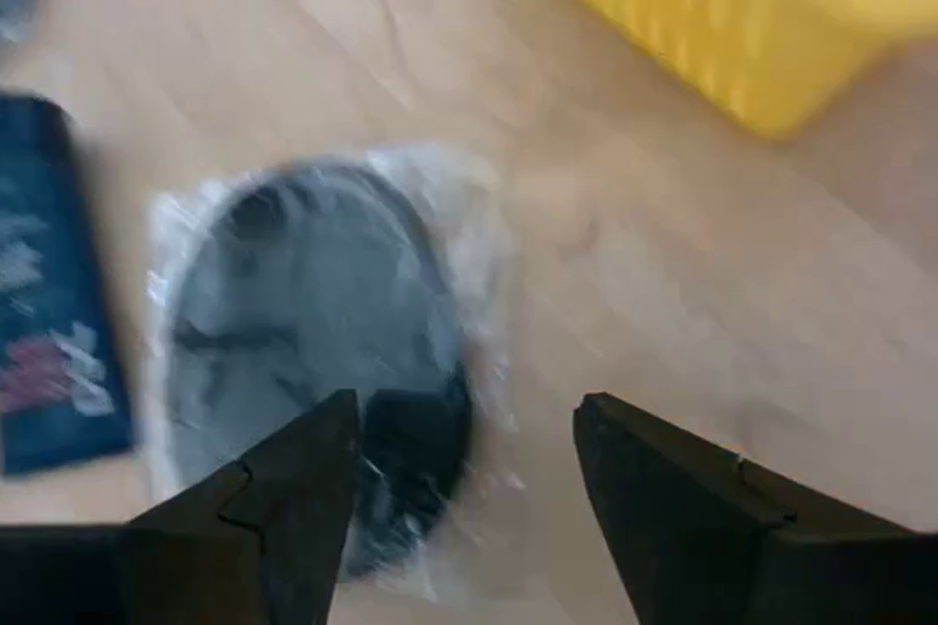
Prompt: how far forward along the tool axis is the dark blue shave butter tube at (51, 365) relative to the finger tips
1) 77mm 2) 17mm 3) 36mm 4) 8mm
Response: 3)

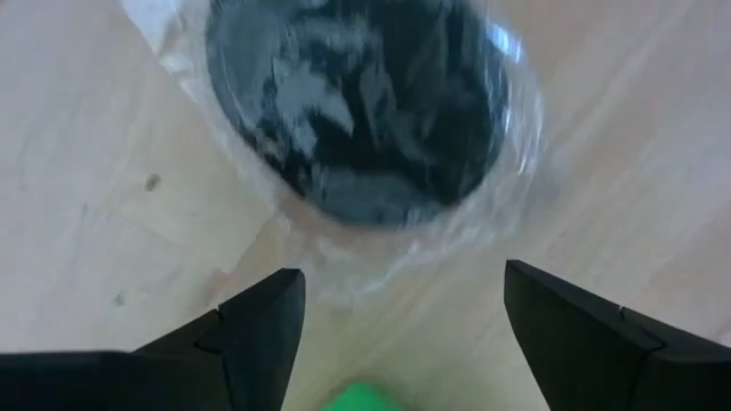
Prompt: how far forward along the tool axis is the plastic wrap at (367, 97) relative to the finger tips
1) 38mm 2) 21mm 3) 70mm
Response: 2)

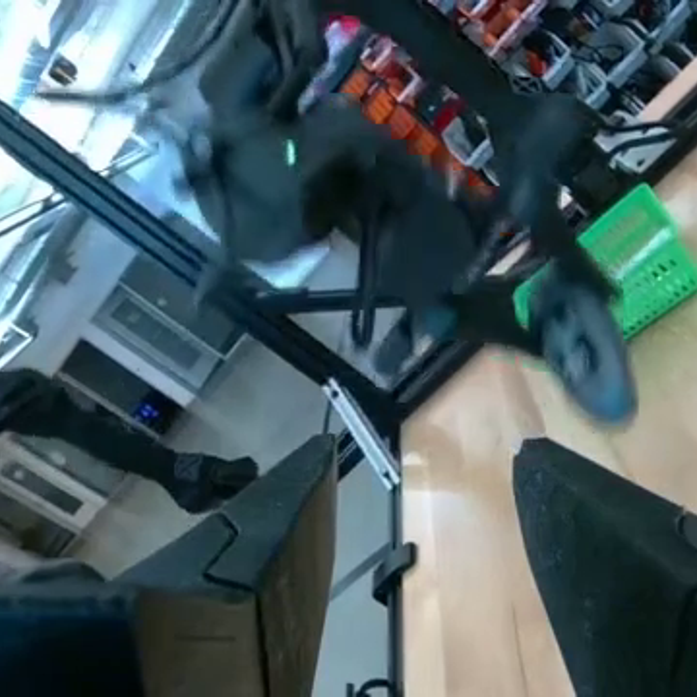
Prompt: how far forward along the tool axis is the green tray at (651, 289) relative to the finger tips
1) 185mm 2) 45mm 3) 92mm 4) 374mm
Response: 4)

